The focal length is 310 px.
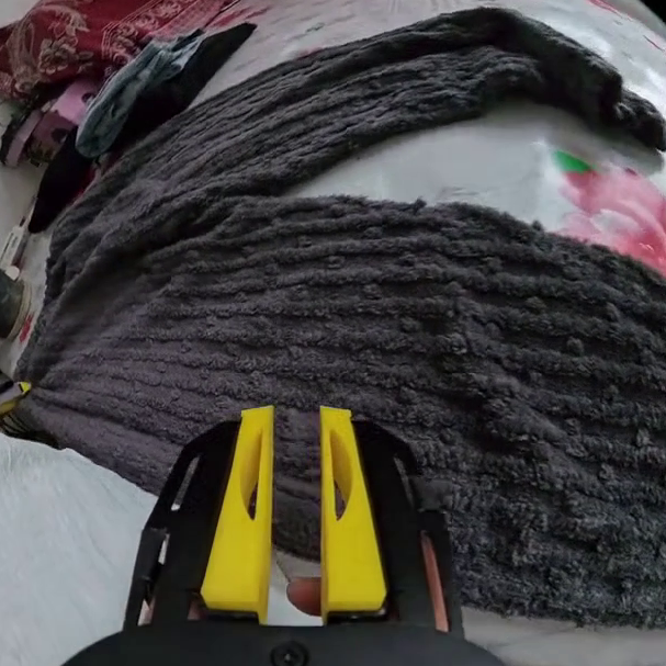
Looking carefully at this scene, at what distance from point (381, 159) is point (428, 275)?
5.81 inches

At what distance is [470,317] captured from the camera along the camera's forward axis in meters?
0.191

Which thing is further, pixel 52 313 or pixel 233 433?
pixel 52 313

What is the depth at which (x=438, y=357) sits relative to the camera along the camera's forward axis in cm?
19.0

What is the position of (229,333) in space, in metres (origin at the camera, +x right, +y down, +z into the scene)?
(-0.086, -0.002, 0.253)

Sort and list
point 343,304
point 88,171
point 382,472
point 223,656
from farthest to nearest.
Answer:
point 88,171, point 343,304, point 382,472, point 223,656

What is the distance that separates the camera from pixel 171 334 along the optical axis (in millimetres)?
278

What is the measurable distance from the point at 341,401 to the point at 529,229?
0.590 feet

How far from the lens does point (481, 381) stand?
0.175 metres

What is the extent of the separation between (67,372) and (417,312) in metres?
0.436

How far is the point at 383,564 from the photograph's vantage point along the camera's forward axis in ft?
0.185

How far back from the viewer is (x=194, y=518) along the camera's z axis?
62 mm

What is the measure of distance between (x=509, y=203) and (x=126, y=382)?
1.302ft

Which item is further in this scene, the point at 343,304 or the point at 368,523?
the point at 343,304

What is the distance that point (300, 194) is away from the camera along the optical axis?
0.959ft

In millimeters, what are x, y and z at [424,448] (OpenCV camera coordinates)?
(57, 66, 174)

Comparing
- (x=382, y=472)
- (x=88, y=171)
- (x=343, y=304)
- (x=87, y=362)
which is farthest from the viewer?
(x=88, y=171)

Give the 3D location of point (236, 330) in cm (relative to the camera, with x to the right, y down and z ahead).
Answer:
(-8.0, -0.4, 25.1)

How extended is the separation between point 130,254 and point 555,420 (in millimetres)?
427

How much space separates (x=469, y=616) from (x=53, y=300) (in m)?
0.702

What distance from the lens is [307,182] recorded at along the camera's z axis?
29.6 centimetres

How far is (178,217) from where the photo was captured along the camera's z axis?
0.297 meters

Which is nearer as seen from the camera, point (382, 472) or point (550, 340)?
point (382, 472)
